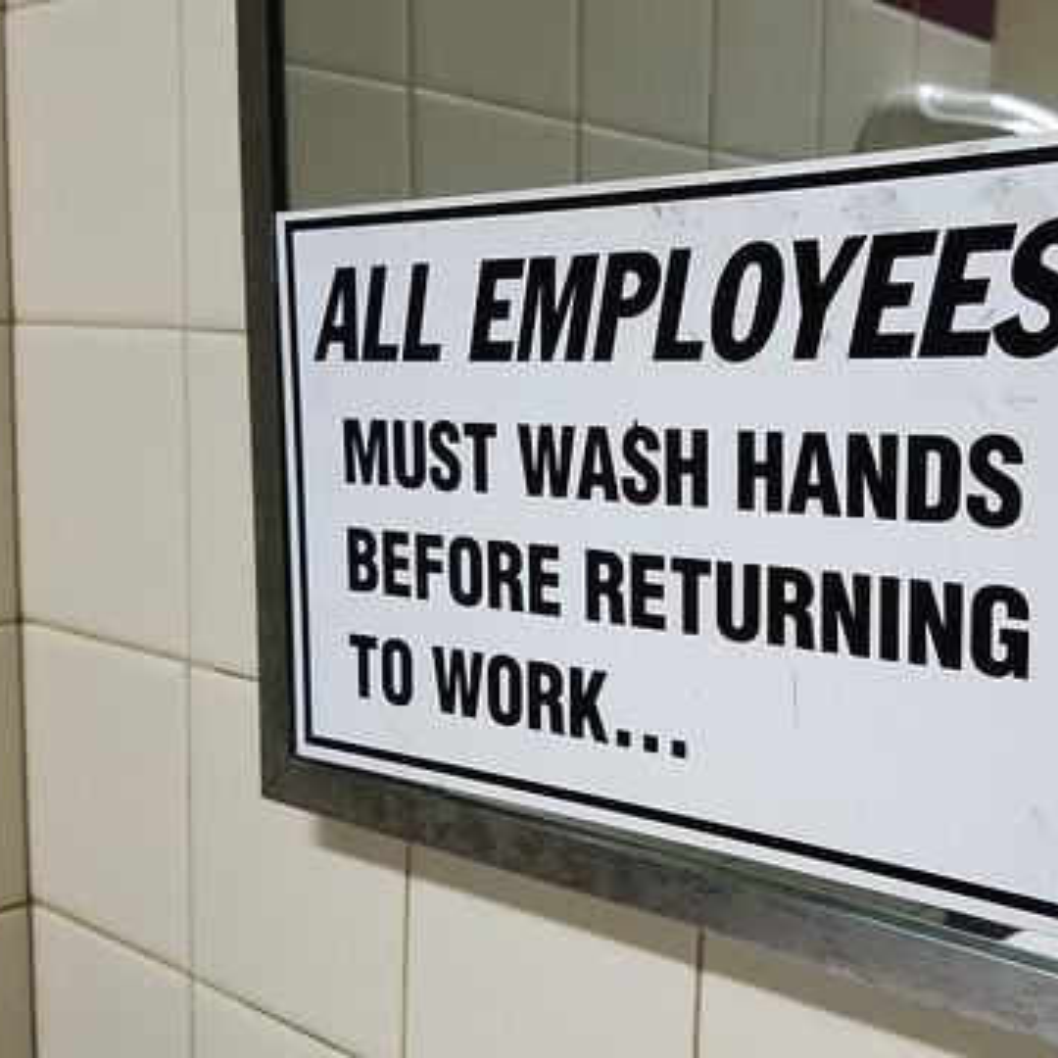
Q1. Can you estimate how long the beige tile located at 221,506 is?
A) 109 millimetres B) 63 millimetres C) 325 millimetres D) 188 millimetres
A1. A)

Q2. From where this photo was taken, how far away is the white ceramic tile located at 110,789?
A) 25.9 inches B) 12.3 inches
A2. A)

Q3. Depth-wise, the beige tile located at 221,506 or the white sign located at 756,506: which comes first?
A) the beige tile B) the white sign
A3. B)

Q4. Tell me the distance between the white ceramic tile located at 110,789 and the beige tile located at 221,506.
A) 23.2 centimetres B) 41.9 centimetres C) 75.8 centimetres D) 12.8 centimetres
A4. D)

